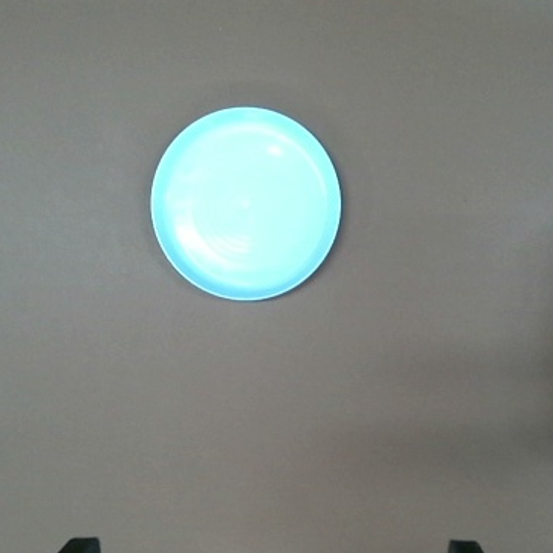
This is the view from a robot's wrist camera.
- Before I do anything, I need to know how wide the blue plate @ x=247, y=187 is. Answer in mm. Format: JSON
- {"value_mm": 184}
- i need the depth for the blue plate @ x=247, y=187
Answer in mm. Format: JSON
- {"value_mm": 582}
